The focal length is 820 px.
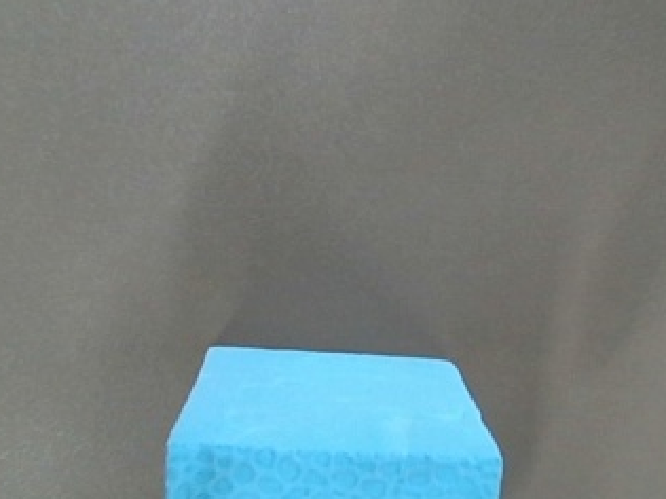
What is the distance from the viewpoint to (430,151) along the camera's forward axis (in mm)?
193

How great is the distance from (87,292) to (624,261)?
0.130 metres

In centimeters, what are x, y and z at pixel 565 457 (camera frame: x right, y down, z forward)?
(5.9, 5.3, 20.5)

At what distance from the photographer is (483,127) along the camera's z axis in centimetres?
19.2

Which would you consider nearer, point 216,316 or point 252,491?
point 252,491

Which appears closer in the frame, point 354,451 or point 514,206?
point 354,451

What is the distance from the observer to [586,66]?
0.191 m

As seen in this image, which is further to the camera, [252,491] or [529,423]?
[529,423]

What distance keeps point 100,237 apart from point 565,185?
0.111 metres

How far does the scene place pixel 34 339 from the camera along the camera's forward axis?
19.8cm

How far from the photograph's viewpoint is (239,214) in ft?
0.638

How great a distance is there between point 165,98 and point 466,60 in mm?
70

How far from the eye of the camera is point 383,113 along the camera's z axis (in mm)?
191

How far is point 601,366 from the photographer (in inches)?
7.93

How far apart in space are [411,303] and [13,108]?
102mm

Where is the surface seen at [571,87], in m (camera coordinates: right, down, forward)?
(0.057, -0.039, 0.191)

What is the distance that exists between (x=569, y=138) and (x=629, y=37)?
2.8 centimetres

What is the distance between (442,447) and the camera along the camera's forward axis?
14.4 cm

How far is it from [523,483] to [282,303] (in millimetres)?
76

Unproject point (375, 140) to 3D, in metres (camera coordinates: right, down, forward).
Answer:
(0.010, -0.026, 0.192)

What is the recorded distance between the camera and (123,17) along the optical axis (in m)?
0.187
